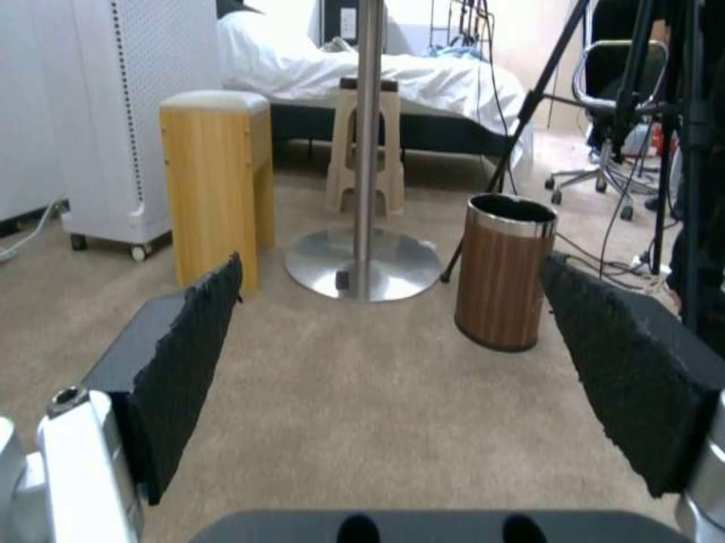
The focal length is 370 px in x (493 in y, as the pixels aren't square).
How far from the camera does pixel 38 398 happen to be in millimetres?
739

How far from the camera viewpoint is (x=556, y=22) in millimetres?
4412

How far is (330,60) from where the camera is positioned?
213.7 cm

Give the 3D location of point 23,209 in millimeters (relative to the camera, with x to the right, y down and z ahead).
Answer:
(-1331, -175, 1425)

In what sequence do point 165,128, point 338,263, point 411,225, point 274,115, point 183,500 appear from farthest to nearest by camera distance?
point 274,115, point 411,225, point 338,263, point 165,128, point 183,500

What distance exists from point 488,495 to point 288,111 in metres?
2.093

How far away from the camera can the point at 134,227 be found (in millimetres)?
1213

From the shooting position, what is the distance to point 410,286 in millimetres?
1169

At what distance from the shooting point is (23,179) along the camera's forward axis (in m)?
1.421

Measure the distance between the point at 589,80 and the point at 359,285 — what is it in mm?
1693

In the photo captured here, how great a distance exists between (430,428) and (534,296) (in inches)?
15.46

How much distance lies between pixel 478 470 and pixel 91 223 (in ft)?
4.382

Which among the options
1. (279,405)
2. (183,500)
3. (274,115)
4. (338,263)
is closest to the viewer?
(183,500)

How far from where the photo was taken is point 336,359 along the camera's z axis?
0.889 meters

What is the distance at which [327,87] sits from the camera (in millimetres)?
2161

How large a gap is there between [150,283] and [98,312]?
0.539ft

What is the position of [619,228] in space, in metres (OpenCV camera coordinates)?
(1.274, -0.150, 1.807)

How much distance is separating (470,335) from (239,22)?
2023mm

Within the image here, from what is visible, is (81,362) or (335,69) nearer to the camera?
(81,362)

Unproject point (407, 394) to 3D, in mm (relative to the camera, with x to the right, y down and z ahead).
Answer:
(97, 206, 806)

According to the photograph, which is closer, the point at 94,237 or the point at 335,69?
the point at 94,237

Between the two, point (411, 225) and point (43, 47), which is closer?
point (43, 47)

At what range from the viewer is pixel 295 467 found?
644mm
